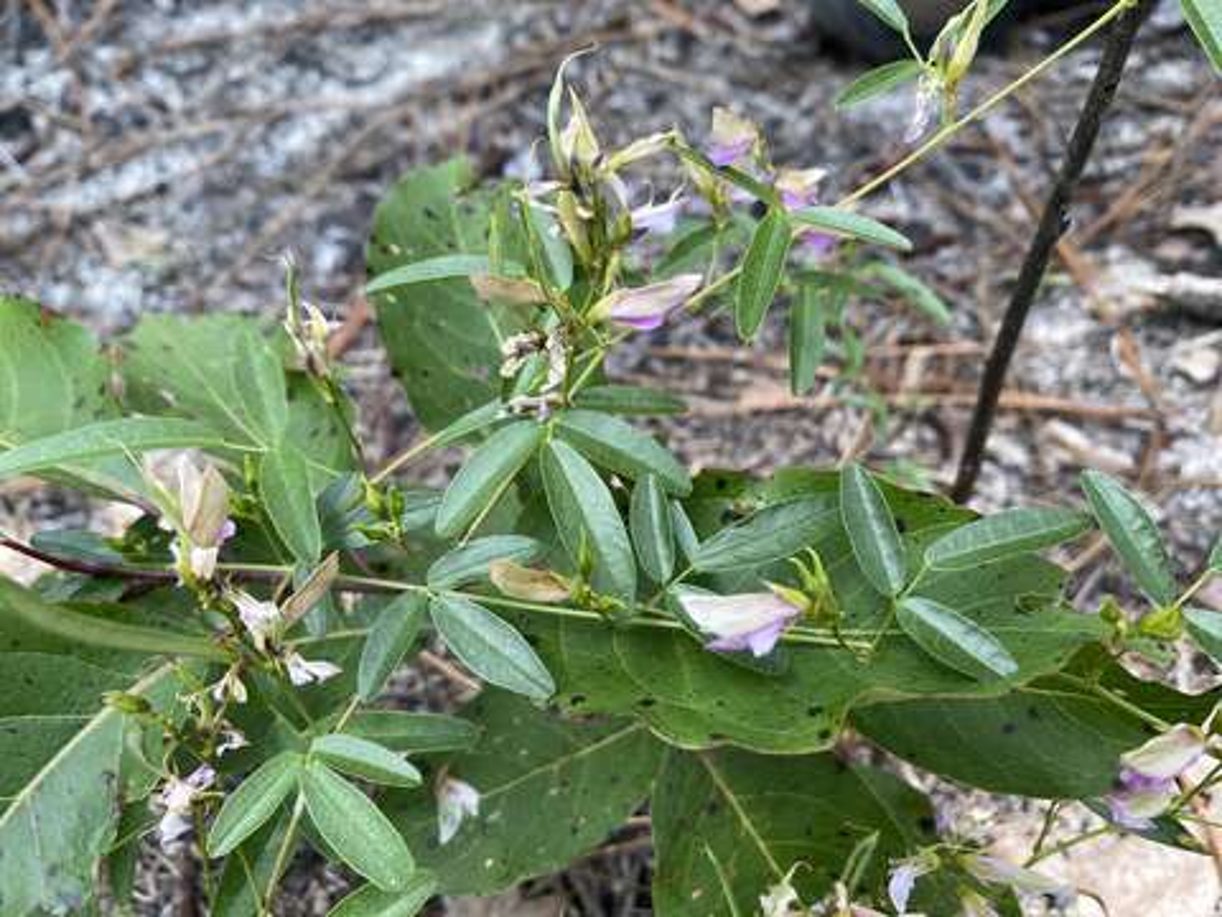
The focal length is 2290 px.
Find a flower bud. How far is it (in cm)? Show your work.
Position in the image: (647, 304)
Edges: (594, 319), (698, 286)
Apparent size = sqrt((698 - 594)^2 + (319 - 286)^2) = 109 px
True size ≈ 1.3 cm
Depth = focal length * true size / apparent size = 2290 * 1.3 / 109 = 27.3 cm
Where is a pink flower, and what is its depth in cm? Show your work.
Position in the image: (742, 620)
Edges: (683, 610), (790, 622)
Apparent size = sqrt((790 - 683)^2 + (622 - 610)^2) = 108 px
True size ≈ 1.3 cm
Depth = focal length * true size / apparent size = 2290 * 1.3 / 108 = 27.6 cm
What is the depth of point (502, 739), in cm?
32.6
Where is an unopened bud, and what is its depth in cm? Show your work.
Position in the image: (528, 582)
Edges: (490, 571), (571, 592)
Apparent size = sqrt((571 - 490)^2 + (592 - 571)^2) = 84 px
True size ≈ 1.0 cm
Depth = focal length * true size / apparent size = 2290 * 1.0 / 84 = 27.3 cm
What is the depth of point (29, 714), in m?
0.30
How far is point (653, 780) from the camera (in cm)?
32.2
